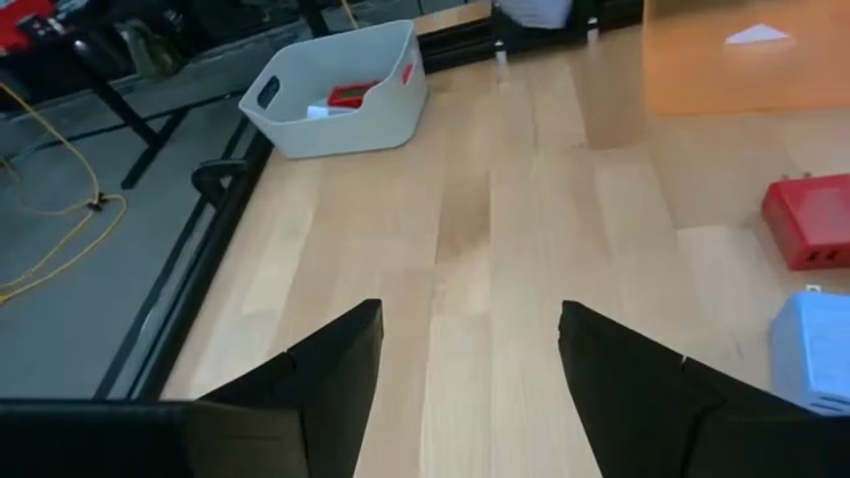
Along the tool's up/down axis, how far is the blue charger block near x=810, y=327 from the gripper's pointing line in cm?
Answer:
Approximately 5.7 cm down.
Distance of the red block near x=806, y=203 from the lens in cm?
Answer:
Roughly 27.2 cm.
The gripper needs to line up with the red block near x=806, y=203; what side-to-side move does that take in cm?
Answer:
23.1 cm to the right, roughly.
would 7 cm of forward travel leave the gripper short of the blue charger block near x=810, y=327
Answer:
Yes
Left or right: which way must the jaws travel to line up with the blue charger block near x=810, y=327?
Answer:
Going by the photo, right.
